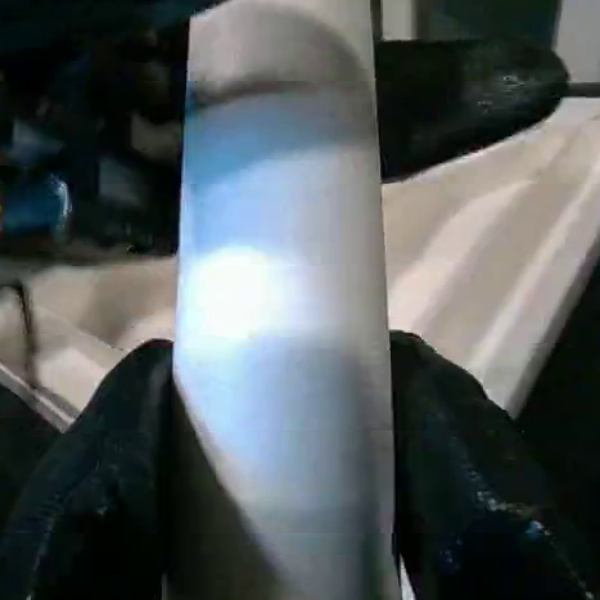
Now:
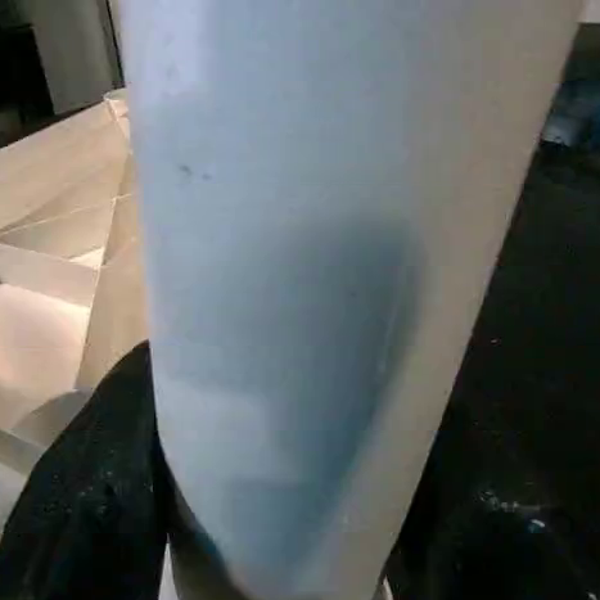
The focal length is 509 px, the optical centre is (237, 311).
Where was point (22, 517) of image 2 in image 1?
on the gripper
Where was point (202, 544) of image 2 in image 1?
on the gripper
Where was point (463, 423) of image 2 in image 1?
on the gripper
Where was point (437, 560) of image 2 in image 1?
on the gripper
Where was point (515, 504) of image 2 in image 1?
on the gripper
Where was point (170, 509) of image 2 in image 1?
on the gripper
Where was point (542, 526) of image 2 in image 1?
on the gripper
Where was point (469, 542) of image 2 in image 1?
on the gripper
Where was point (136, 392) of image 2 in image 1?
on the gripper
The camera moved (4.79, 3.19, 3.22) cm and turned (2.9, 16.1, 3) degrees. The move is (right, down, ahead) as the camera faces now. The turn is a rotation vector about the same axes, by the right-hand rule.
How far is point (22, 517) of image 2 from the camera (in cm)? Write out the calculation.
In image 1: it moves with the camera, so can't triangulate
Depth ≈ 6.1 cm
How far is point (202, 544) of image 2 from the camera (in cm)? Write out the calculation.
In image 1: it moves with the camera, so can't triangulate
Depth ≈ 7.3 cm
